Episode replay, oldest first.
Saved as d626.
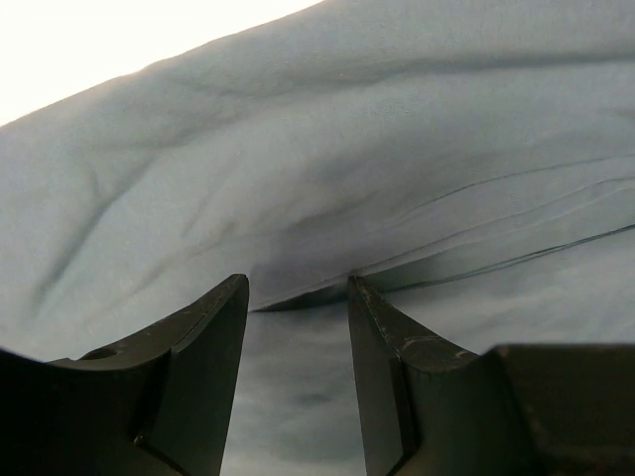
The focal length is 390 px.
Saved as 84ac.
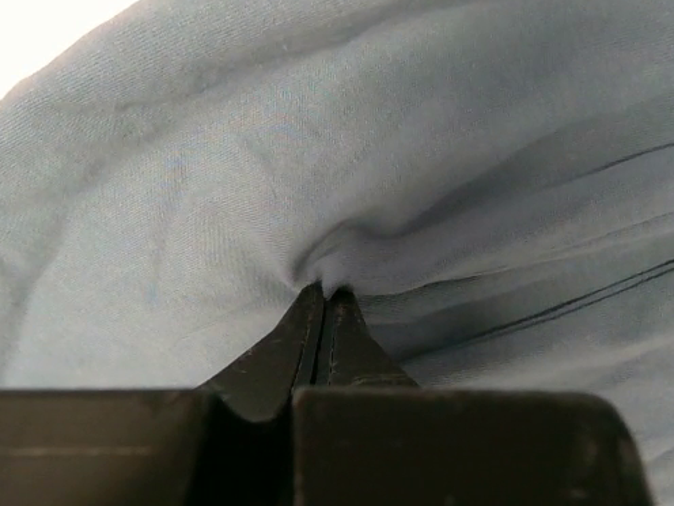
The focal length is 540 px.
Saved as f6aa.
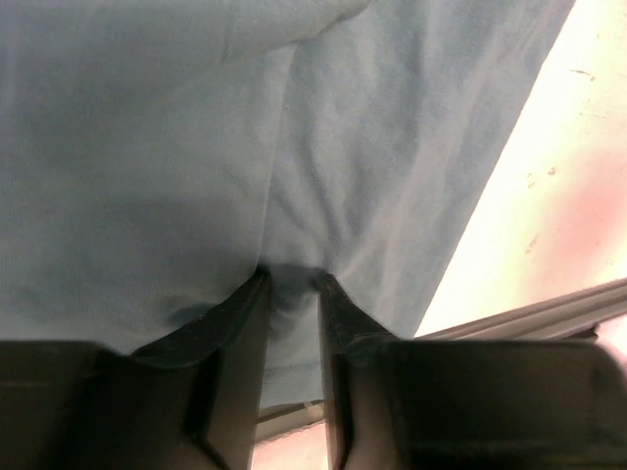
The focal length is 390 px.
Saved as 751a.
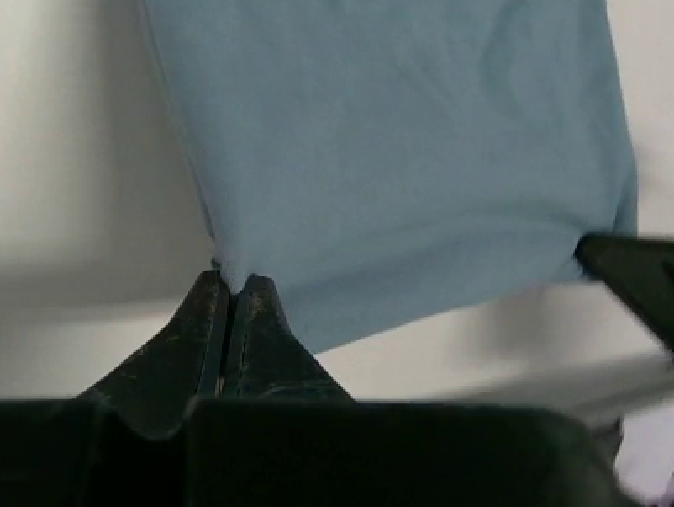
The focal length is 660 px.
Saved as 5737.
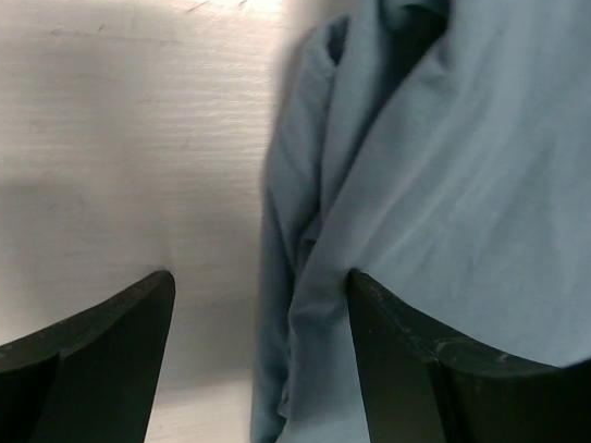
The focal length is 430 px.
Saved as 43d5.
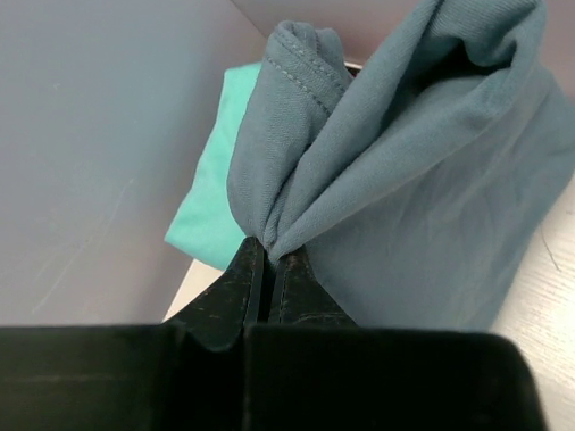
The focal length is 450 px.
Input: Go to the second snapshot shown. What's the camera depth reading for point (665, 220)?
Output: Approximately 12.4 centimeters.
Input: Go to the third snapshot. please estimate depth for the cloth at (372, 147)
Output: Approximately 14.3 centimeters.
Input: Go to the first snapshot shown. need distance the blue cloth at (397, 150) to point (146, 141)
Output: Approximately 9.7 centimeters.
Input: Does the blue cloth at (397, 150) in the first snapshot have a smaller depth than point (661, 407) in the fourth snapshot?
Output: Yes.
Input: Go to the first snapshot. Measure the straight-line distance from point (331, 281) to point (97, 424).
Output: Approximately 11.9 centimeters.
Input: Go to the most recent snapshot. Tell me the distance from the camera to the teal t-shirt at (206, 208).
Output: Approximately 42.5 centimeters.
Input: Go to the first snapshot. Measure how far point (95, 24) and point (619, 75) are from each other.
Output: Approximately 19.1 centimeters.
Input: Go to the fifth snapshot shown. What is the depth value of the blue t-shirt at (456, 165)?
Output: Approximately 14.2 centimeters.
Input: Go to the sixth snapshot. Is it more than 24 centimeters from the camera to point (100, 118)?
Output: Yes.
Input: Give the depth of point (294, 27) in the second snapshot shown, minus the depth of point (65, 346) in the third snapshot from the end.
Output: -9.4 centimeters.
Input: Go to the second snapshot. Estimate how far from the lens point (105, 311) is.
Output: Approximately 16.5 centimeters.
